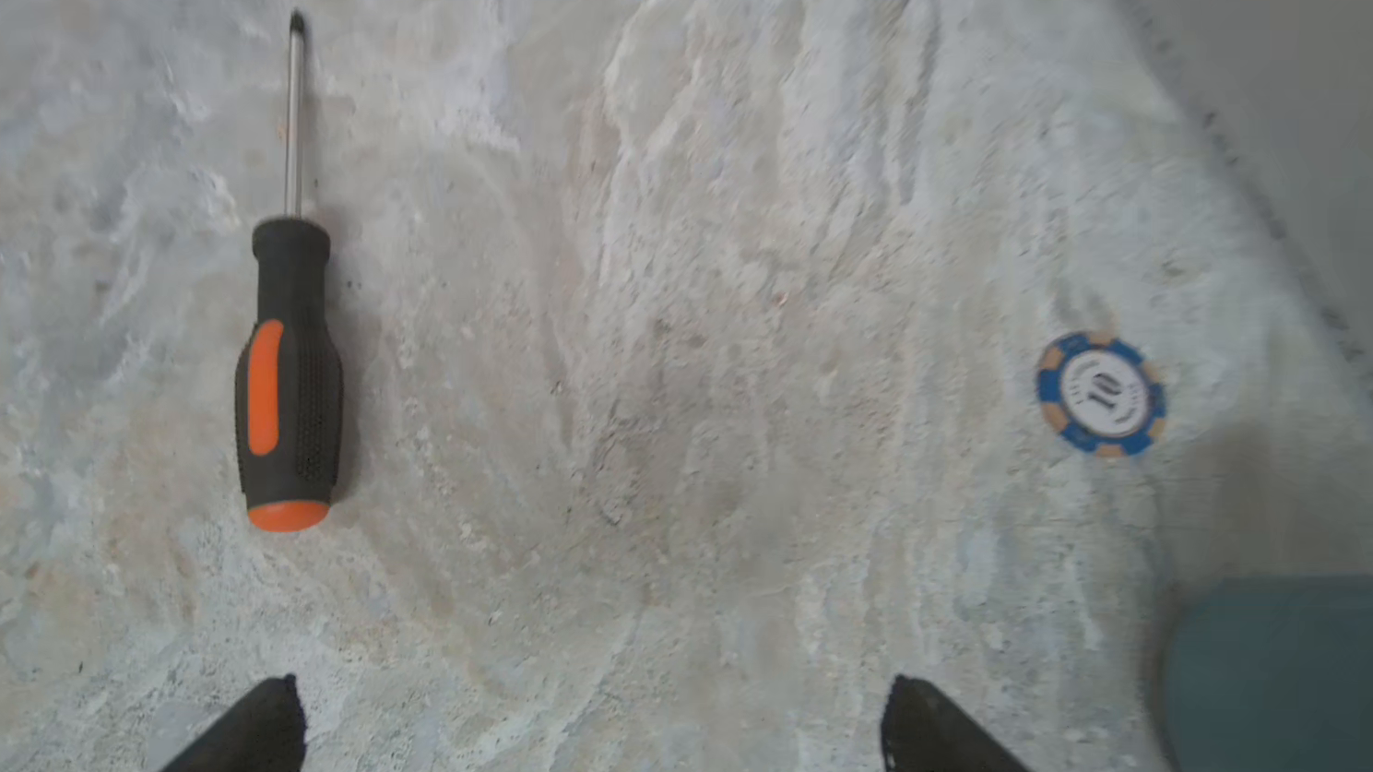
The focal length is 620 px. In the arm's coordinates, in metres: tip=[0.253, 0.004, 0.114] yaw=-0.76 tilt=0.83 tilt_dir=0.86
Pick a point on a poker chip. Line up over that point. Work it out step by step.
Poker chip: at (1101, 393)
Spot straight below the gripper: (620, 640)
Gap right in the image ≈ 0.162 m
Gap up in the image ≈ 0.073 m
Image right, in the arm's axes = (cos(yaw), sin(yaw)) = (cos(-0.76), sin(-0.76)) = (0.725, -0.689)
Image up, in the arm's axes = (-sin(yaw), cos(yaw)) = (0.689, 0.725)
Move = gap right × image right + gap up × image up = 0.162 × (0.725, -0.689) + 0.073 × (0.689, 0.725) = (0.168, -0.059) m
Target = tip + move = (0.253, 0.004) + (0.168, -0.059) = (0.421, -0.055) m
Distance to move = √(0.168² + (-0.059)²) = 0.178 m
Lined up already (within 0.02 m)? 0.178 ≥ 0.02, so no
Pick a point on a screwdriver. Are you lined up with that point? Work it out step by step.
Screwdriver: at (293, 360)
Spot straight below the gripper: (620, 640)
Gap right in the image ≈ -0.099 m
Gap up in the image ≈ 0.073 m
Image right, in the arm's axes = (cos(yaw), sin(yaw)) = (cos(-0.76), sin(-0.76)) = (0.725, -0.689)
Image up, in the arm's axes = (-sin(yaw), cos(yaw)) = (0.689, 0.725)
Move = gap right × image right + gap up × image up = -0.099 × (0.725, -0.689) + 0.073 × (0.689, 0.725) = (-0.021, 0.121) m
Target = tip + move = (0.253, 0.004) + (-0.021, 0.121) = (0.232, 0.125) m
Distance to move = √((-0.021)² + 0.121²) = 0.123 m
Lined up (within 0.02 m)? 0.123 ≥ 0.02, so no
